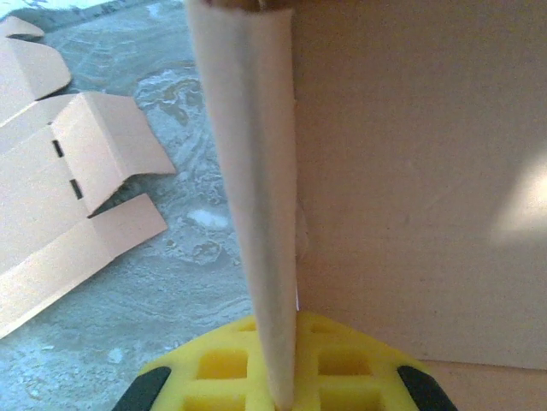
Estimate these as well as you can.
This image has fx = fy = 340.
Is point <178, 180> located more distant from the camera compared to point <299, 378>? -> Yes.
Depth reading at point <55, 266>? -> 24.0 cm.
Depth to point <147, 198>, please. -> 26.3 cm.
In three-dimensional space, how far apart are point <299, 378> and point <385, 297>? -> 6.0 cm.
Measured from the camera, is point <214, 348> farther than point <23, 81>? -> No.
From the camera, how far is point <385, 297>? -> 11.0 cm.
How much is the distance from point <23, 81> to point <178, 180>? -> 18.9 cm.
